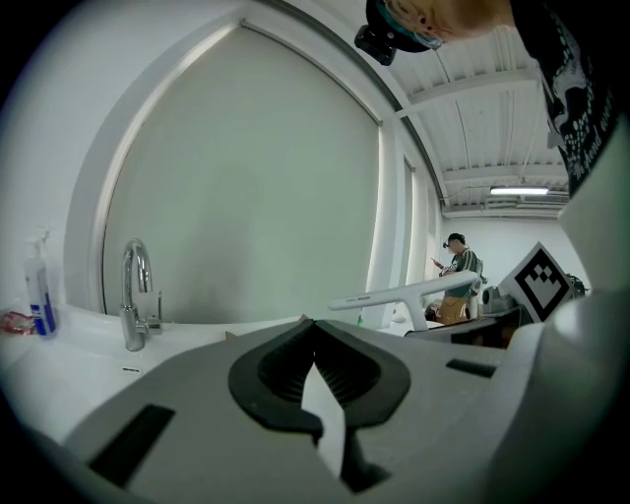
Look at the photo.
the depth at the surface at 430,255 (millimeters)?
2193 mm
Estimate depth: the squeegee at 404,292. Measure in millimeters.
189 mm
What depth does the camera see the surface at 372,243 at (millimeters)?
1184 mm
